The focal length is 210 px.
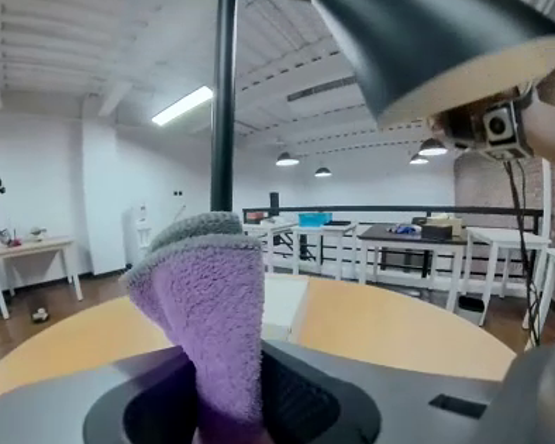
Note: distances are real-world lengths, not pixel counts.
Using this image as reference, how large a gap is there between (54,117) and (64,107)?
214 mm

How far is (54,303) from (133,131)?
2823 millimetres

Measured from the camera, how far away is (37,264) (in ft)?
5.51

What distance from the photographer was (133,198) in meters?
2.91

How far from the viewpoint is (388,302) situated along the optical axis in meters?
0.54

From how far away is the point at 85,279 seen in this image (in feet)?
7.34

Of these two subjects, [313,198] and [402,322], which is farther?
[313,198]

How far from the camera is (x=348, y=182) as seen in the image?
17.949 feet

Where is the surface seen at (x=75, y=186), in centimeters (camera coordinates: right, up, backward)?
(-279.5, 54.2, -214.5)

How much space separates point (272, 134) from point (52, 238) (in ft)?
15.08

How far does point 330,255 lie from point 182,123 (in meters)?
3.62

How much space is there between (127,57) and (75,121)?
1387 mm

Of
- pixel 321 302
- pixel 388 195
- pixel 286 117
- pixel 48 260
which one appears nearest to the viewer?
pixel 321 302

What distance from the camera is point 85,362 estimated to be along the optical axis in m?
0.23

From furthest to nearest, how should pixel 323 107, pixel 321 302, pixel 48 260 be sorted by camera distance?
pixel 323 107 > pixel 48 260 > pixel 321 302

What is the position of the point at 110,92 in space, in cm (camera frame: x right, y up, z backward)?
(-203.9, 173.2, -196.1)

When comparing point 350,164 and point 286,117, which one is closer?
point 286,117

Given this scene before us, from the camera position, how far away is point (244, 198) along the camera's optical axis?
5351mm

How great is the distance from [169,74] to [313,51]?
6.181ft

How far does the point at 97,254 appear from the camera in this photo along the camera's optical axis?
236.0 cm

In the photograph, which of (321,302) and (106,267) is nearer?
(321,302)

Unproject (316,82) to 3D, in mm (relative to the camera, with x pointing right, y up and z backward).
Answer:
(576, 1837, -2610)

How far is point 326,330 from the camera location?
0.42 meters
